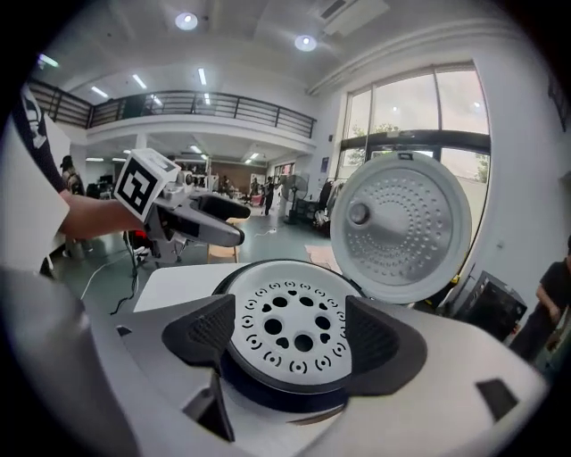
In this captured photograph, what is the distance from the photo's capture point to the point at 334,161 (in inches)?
146.36

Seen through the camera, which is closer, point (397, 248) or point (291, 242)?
point (397, 248)

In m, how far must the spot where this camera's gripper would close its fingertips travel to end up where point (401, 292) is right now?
0.21

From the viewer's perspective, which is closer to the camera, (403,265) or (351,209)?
(403,265)

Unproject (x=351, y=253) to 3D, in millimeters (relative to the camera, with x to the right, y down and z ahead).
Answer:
(143, 48, 287)

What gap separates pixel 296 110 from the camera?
3848mm

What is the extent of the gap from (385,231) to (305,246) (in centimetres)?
261.1

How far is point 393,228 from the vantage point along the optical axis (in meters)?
0.22

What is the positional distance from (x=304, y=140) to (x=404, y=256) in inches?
198.16

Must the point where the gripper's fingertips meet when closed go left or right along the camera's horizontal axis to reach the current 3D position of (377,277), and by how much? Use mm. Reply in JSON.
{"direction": "right", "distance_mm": 177}

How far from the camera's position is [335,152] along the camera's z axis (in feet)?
11.93

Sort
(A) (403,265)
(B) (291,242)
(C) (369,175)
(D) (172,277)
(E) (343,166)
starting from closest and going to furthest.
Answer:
(A) (403,265), (C) (369,175), (D) (172,277), (B) (291,242), (E) (343,166)

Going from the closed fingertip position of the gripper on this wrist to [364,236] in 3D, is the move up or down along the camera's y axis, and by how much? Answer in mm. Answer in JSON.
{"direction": "up", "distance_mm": 43}

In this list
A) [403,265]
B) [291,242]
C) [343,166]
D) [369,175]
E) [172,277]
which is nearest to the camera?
[403,265]

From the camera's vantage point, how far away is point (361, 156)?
3.09m

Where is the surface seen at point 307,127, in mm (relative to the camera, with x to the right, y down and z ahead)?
(689, -3798, 4209)

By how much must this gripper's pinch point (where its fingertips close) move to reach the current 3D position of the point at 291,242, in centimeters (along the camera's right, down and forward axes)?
(7.0, 18.6, 285.1)

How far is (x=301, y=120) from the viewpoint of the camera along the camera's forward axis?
159.11 inches

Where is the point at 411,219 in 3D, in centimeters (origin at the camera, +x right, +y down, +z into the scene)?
(21.3, -2.1, 18.6)

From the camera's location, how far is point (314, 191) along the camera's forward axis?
4.43m

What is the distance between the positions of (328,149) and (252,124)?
245.2cm

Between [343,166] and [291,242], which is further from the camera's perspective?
[343,166]

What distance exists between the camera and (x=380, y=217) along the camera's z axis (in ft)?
0.78

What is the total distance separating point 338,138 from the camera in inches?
137.87

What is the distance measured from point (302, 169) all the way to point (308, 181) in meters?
0.77

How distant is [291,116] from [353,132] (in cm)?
221.7

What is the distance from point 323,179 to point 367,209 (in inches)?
165.51
